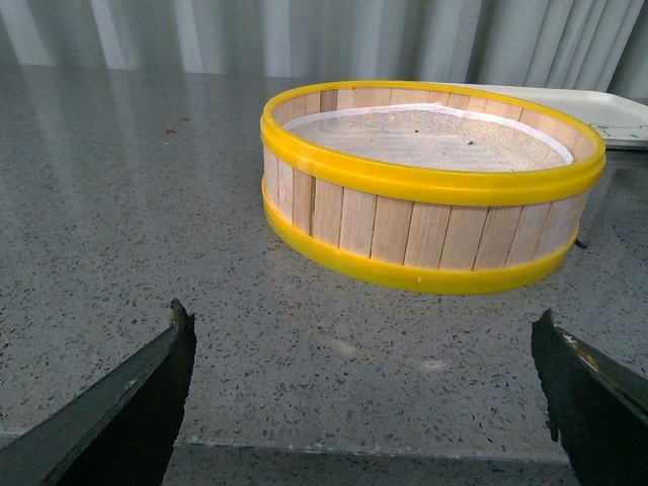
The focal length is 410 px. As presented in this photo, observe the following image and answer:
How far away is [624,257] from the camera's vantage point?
25.2 centimetres

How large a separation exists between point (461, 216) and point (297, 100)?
18.1cm

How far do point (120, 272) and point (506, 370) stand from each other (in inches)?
7.68

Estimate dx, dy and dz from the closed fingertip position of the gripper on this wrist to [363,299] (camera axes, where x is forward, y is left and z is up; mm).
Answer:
(105, -12, -4)

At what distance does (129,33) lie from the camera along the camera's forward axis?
685 mm

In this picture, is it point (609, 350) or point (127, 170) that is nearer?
point (609, 350)

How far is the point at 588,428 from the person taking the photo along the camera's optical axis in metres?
0.081

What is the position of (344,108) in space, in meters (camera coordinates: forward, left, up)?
(0.356, -0.019, 0.123)

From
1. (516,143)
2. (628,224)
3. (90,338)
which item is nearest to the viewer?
(90,338)

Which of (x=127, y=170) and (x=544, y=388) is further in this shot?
(x=127, y=170)

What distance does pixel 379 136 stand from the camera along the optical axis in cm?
34.4

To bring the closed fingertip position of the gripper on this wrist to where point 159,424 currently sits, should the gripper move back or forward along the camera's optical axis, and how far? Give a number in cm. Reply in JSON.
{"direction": "back", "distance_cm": 2.0}

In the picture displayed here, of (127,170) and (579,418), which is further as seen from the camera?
(127,170)

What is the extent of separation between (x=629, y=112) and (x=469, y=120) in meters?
0.426

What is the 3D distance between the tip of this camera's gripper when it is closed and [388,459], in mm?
63

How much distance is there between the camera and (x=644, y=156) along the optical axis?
1.419 ft

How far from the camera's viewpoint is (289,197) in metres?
0.229

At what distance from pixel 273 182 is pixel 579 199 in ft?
0.549

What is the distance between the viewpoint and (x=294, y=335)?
0.597 ft

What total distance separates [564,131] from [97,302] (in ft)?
1.031

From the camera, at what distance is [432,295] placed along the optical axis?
0.692ft

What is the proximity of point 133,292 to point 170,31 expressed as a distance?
0.653 meters

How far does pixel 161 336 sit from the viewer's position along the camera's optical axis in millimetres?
89

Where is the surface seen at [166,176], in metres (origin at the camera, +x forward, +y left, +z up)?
(0.326, 0.127, 0.058)

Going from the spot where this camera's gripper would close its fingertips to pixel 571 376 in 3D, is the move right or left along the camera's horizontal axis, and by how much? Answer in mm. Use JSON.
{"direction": "right", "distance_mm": 44}

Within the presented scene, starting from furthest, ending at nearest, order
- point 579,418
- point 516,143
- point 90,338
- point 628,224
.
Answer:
point 516,143, point 628,224, point 90,338, point 579,418

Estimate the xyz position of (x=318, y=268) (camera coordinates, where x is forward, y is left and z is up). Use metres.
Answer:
(0.227, 0.003, -0.011)
